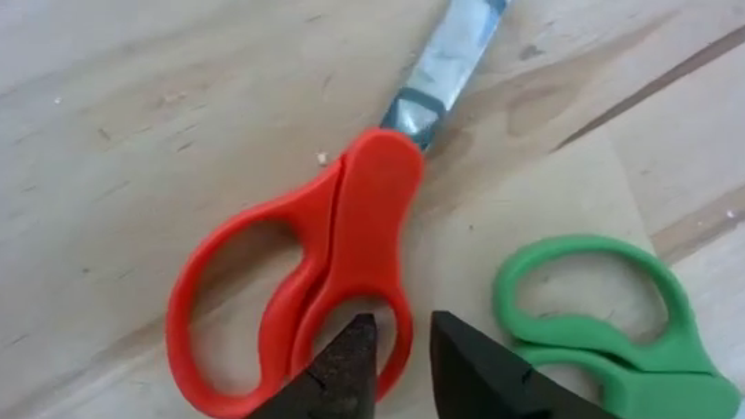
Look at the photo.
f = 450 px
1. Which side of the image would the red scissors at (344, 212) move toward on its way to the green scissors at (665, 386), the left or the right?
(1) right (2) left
1
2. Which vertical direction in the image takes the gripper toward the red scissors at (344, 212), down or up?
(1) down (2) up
2
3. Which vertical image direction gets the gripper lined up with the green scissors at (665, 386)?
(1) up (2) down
2
